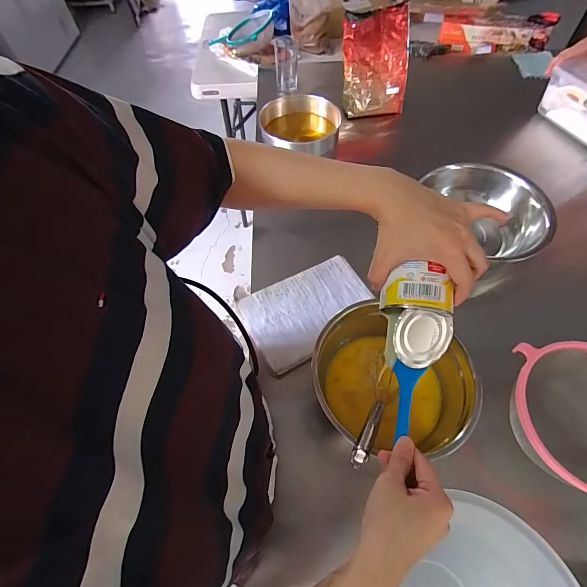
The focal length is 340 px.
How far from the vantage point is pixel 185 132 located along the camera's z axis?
0.32 m

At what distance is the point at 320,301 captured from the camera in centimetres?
62.3

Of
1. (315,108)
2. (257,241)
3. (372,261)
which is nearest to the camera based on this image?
(372,261)

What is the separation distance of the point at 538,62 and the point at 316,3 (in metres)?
0.69

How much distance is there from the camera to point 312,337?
57.4 centimetres

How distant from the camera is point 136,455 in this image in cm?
20.8

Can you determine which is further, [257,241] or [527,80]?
[257,241]

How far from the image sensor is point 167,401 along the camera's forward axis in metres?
0.24

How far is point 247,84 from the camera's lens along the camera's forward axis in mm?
1155

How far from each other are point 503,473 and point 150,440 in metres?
0.57

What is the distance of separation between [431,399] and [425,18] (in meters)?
1.47

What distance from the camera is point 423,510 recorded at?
0.28m

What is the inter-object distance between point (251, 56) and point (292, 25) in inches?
7.13

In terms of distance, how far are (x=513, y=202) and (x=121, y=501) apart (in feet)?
2.57

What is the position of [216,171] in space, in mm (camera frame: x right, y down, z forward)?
(-79, -125, 346)

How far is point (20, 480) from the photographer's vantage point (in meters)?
0.16

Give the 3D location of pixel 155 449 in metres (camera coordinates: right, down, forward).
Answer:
(-0.089, 0.101, 0.220)

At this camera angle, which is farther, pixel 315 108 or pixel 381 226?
pixel 315 108

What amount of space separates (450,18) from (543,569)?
146.5 cm

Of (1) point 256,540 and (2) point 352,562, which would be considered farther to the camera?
(1) point 256,540

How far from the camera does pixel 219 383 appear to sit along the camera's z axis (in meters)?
0.30

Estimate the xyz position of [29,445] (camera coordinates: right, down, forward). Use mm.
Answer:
(-130, 75, 167)

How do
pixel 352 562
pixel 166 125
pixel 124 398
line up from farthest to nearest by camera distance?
pixel 166 125, pixel 352 562, pixel 124 398
